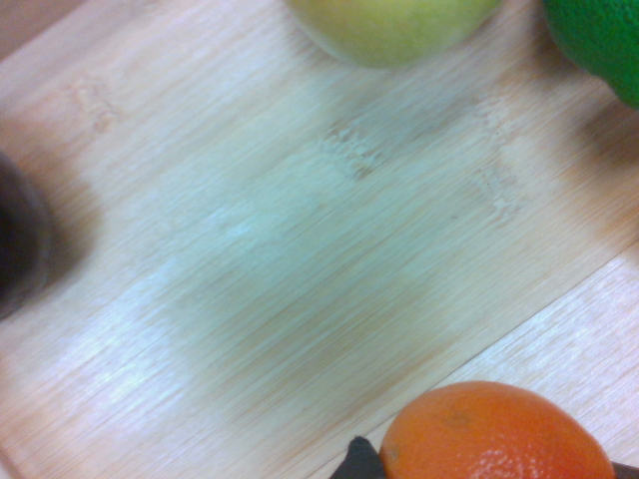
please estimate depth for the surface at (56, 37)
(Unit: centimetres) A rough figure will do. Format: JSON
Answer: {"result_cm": 20}
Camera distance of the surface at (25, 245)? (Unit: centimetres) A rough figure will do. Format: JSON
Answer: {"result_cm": 18}
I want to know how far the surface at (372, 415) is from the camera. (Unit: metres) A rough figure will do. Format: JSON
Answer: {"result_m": 0.21}
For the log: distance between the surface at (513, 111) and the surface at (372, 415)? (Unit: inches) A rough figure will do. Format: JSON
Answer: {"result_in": 5}
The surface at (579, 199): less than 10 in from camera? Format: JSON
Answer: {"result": true}
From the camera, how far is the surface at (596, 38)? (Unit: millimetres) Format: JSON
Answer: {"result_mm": 164}
